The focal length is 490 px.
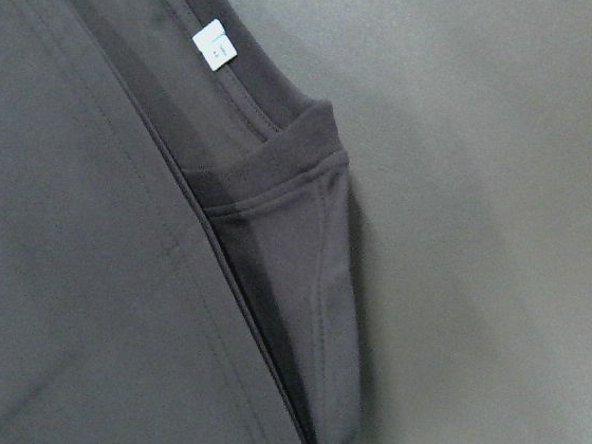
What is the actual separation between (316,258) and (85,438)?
0.13 metres

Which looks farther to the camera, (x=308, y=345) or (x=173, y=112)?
(x=173, y=112)

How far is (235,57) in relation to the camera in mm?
201

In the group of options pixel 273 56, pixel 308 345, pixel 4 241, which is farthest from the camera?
pixel 4 241

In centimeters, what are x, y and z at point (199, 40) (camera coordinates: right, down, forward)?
(-4.1, -7.6, 20.4)

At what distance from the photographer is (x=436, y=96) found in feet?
0.63

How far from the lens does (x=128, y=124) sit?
207 millimetres

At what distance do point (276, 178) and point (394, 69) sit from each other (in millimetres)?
64

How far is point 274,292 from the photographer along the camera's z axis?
0.19 meters

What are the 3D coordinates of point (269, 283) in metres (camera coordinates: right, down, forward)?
(-0.011, 0.025, 0.196)

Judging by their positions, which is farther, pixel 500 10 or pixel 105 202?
pixel 105 202

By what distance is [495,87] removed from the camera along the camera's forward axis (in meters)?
0.19

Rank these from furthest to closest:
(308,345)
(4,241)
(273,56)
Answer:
(4,241), (273,56), (308,345)

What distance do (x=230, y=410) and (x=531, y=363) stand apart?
0.12m

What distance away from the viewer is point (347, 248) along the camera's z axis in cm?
19.0

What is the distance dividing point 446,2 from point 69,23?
16.1 centimetres

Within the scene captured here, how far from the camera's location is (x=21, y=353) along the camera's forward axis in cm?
22.1

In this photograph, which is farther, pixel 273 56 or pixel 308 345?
pixel 273 56

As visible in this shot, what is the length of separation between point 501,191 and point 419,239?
3.6 cm

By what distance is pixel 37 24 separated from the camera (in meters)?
0.22

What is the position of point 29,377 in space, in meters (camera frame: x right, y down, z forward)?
(-0.122, 0.071, 0.221)

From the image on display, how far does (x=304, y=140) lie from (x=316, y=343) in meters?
0.08

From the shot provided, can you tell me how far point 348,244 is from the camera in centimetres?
19.1
